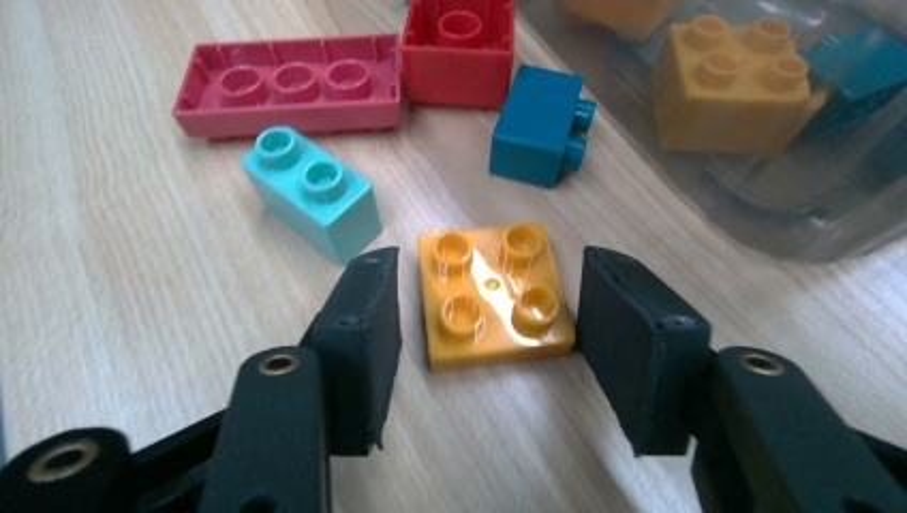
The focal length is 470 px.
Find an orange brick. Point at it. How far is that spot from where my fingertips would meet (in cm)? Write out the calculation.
Where the fingertips would meet: at (489, 283), depth ≈ 11.2 cm
Orange brick: at (499, 317), depth ≈ 9.7 cm
Ahead = object depth - fingertip depth = 9.7 - 11.2 = -1.5 cm
Right of the fingertips ≈ 0.1 cm
Down from the fingertips ≈ 0.6 cm
Total distance = sqrt(ahead^2 + right^2 + down^2) = sqrt((-1.5)^2 + 0.1^2 + 0.6^2) = 1.6 cm
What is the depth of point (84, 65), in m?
0.16
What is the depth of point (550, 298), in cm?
8.8
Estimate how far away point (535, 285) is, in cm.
8.9
